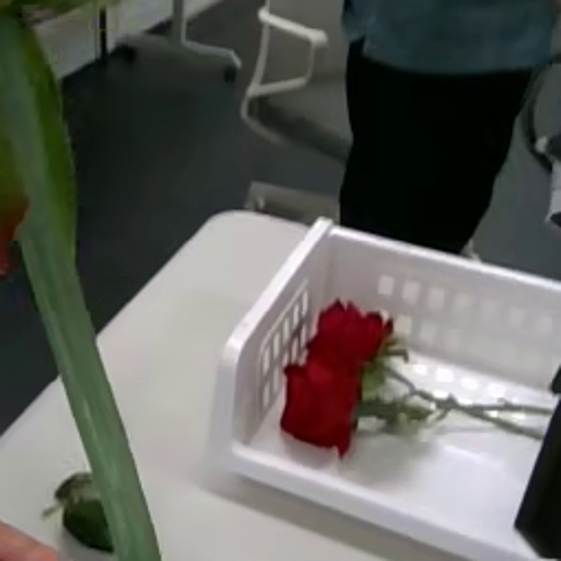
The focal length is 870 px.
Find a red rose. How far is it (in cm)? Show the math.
Position in the image: (319, 405)
Edge pixels: (315, 446), (326, 365)
Span in pixels = sqrt((326 - 315)^2 + (446 - 365)^2) = 82 px
Physical span: about 7.0 cm
Depth = focal length * physical span / span in pixels = 870 * 7.0 / 82 = 74.3 cm
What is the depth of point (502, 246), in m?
2.466
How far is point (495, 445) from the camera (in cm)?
76.3
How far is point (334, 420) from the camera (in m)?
0.725
